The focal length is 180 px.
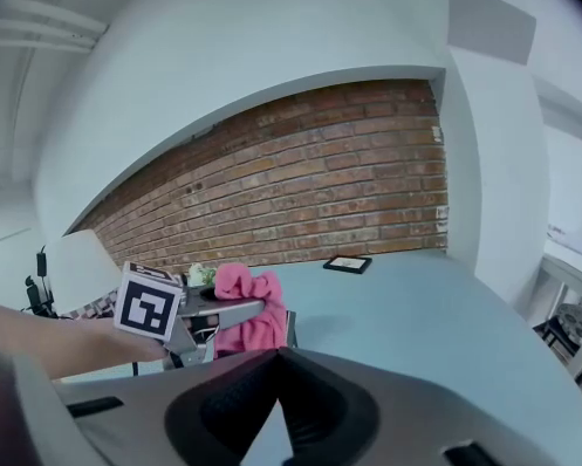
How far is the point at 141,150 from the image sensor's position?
0.637 metres

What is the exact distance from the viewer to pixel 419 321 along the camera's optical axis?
0.315 metres

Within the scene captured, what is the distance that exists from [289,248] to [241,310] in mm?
548

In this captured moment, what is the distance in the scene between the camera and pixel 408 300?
387 mm

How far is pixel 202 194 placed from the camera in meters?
0.775

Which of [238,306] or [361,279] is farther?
[361,279]

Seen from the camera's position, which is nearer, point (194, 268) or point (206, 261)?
point (194, 268)

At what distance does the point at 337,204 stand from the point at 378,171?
0.194m

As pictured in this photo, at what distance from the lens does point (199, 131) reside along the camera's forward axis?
69.7 centimetres

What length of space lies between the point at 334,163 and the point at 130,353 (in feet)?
2.413

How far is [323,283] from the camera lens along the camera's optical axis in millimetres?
548

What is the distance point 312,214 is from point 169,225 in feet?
2.532

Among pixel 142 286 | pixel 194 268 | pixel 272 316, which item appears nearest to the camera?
pixel 142 286

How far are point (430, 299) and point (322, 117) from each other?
675 millimetres

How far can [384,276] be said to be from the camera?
511mm

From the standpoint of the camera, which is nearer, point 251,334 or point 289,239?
point 251,334

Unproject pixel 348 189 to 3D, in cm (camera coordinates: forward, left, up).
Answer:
(65.0, -21.4, 16.6)

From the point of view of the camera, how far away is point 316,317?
1.319ft

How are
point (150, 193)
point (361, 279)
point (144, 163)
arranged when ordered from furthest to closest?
point (150, 193), point (144, 163), point (361, 279)

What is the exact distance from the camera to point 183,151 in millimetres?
738

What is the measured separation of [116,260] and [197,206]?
1113 mm

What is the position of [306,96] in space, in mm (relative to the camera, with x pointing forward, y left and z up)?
(592, -61, 513)

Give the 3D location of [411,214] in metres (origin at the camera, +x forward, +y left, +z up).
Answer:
(0.613, -0.460, 0.079)
